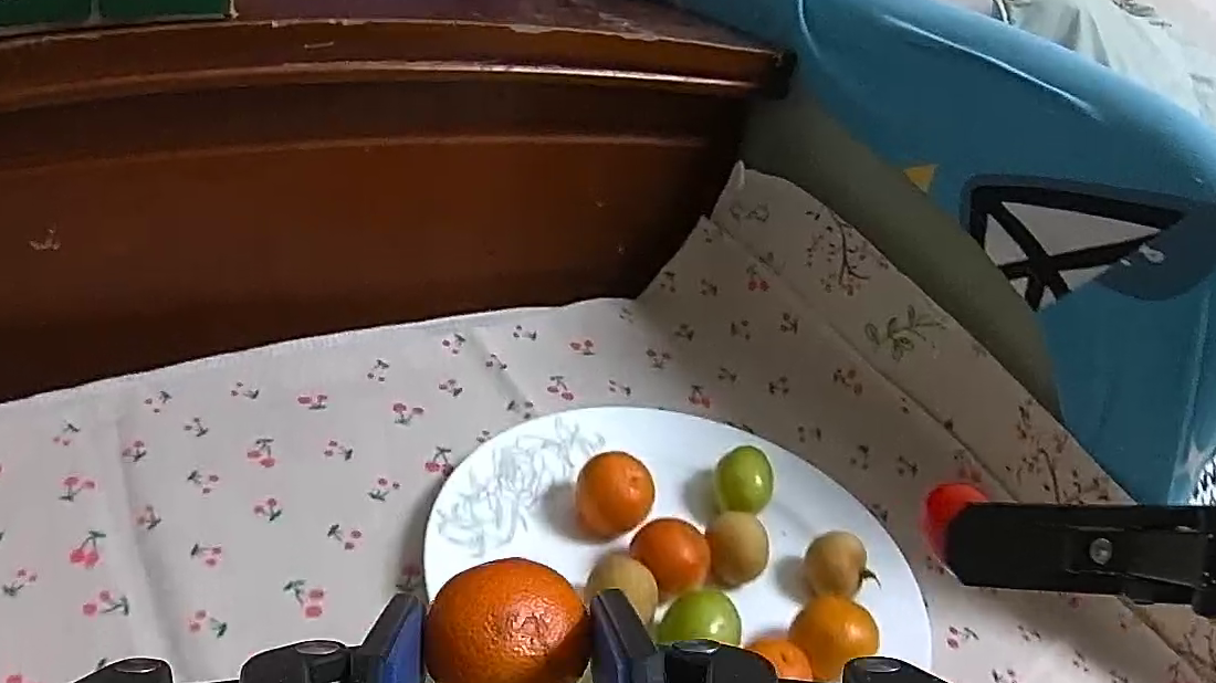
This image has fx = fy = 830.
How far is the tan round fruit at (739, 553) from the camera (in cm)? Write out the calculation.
Actual span ≈ 2.9 cm
Opposite edges: (734, 511), (743, 584)
Span in pixels = sqrt((743 - 734)^2 + (584 - 511)^2) = 74 px
Depth = focal length * actual span / span in pixels = 830 * 2.9 / 74 = 32.5 cm
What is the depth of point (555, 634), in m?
0.14
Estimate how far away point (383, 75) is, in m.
0.34
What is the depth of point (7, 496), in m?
0.29
